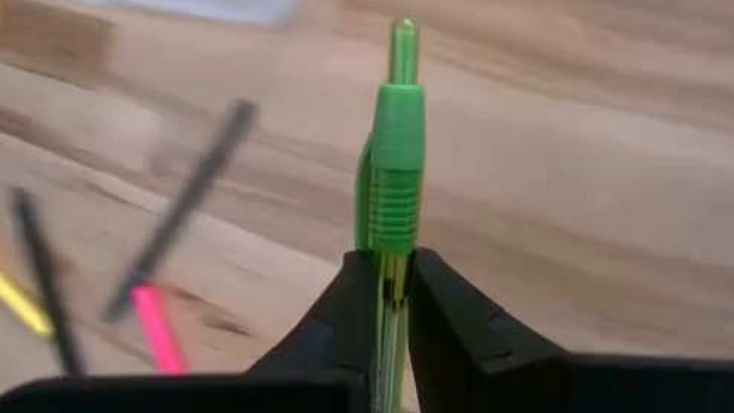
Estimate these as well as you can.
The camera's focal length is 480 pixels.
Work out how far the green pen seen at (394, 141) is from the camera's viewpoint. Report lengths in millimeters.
96 millimeters.
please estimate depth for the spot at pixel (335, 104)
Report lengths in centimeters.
22.7 centimeters.
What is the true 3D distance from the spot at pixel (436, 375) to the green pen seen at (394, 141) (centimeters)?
4.4 centimeters.
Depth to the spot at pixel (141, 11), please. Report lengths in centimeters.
26.1 centimeters.
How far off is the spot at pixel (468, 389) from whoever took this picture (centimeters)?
6.3 centimeters.
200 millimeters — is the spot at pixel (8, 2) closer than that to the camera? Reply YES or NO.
NO.
